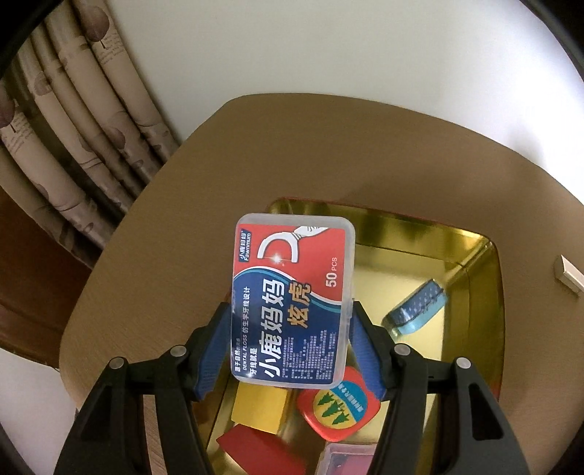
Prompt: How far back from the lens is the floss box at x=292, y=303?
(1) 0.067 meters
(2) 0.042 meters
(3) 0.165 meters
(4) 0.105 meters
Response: 4

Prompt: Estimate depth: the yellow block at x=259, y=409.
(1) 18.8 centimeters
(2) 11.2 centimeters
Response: 2

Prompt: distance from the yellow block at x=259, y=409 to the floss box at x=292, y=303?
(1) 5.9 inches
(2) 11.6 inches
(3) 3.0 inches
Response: 3

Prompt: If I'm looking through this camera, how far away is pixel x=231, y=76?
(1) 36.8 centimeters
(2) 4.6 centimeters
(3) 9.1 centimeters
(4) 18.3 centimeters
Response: 1

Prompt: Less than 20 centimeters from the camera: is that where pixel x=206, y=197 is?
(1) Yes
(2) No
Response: 2

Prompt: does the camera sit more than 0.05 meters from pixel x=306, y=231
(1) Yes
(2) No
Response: 1

